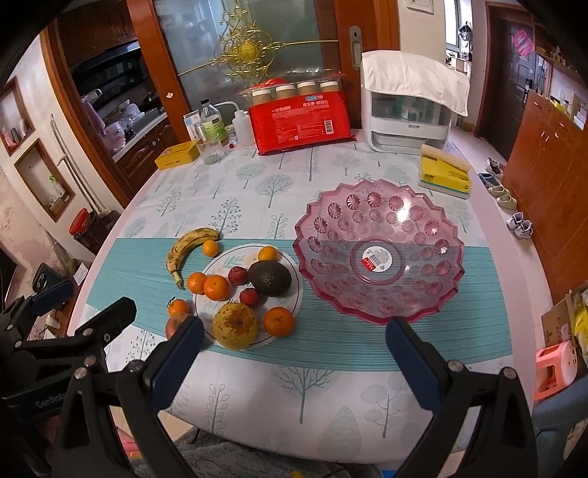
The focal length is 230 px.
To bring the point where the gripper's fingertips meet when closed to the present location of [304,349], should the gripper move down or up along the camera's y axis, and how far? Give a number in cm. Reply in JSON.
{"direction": "down", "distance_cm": 10.5}

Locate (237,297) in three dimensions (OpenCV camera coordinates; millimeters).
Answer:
(-99, 77, 375)

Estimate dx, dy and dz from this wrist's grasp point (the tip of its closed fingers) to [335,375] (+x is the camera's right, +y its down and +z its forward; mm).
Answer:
(57, 136, 150)

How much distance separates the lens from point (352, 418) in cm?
23.7

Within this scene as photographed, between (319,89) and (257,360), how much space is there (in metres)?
0.69

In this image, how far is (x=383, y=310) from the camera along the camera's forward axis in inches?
10.79

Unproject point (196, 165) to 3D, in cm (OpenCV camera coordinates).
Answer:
(-34.0, -30.1, 68.2)

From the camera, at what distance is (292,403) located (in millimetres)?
263

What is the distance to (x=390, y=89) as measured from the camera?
38.6 centimetres

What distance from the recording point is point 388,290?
331mm

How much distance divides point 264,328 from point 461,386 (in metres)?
0.29

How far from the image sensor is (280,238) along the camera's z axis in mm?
435

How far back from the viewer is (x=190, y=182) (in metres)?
0.62

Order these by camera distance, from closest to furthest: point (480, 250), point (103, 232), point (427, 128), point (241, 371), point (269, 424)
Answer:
point (269, 424) → point (241, 371) → point (480, 250) → point (427, 128) → point (103, 232)

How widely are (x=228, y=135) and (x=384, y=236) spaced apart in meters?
0.65

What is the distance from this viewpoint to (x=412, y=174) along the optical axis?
0.50 meters

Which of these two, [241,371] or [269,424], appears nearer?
[269,424]

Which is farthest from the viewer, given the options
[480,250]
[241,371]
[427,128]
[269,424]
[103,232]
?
[103,232]

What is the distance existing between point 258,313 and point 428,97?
0.60 m

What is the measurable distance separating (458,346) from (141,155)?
197.4 centimetres

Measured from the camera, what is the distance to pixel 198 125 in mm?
681

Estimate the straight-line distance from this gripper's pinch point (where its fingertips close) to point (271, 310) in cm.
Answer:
20.0

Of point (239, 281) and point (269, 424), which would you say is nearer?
point (269, 424)

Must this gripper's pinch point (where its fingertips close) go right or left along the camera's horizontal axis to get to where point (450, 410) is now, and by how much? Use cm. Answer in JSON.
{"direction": "right", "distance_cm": 4.9}

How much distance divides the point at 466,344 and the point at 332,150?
582 millimetres

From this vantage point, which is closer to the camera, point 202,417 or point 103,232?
point 202,417

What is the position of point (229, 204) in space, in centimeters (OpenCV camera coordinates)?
(-16.0, -11.9, 52.3)
